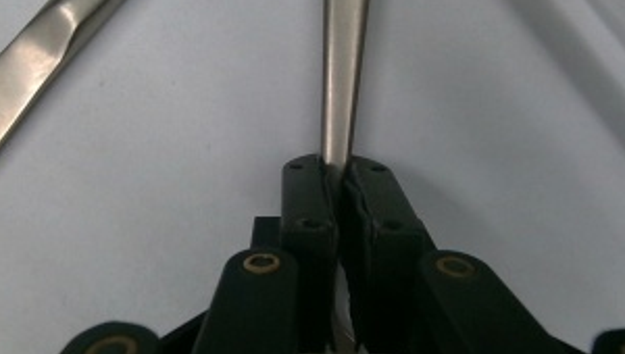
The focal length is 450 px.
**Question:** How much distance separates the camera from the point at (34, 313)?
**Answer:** 11 centimetres

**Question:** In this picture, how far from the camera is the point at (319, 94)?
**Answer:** 11 centimetres

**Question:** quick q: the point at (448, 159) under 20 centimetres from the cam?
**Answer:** yes

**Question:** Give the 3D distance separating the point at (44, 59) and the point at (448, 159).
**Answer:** 10 centimetres

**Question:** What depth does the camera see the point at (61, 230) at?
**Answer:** 11 centimetres

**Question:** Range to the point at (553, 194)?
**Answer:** 12 centimetres

